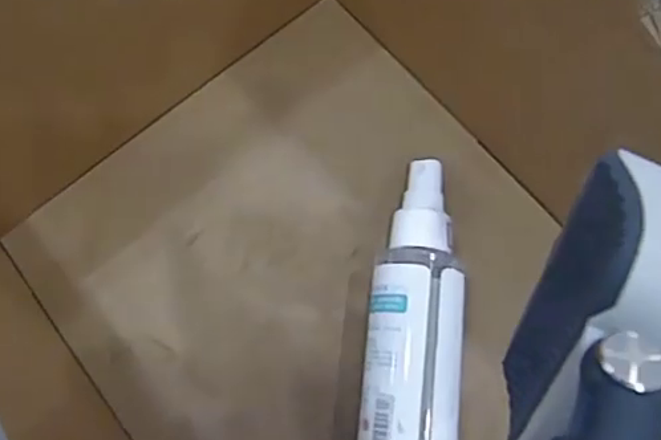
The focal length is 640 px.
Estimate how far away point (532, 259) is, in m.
0.294
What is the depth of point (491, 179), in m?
0.307
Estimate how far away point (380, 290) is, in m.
0.266
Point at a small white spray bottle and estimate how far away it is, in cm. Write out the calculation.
Position in the image: (413, 338)
Edges: (366, 324), (463, 330)
Apparent size = √((463 - 366)² + (330 - 324)²) = 97 px
Actual size ≈ 3.9 cm
Distance = focal length × actual size / apparent size = 640 × 3.9 / 97 = 25.7 cm
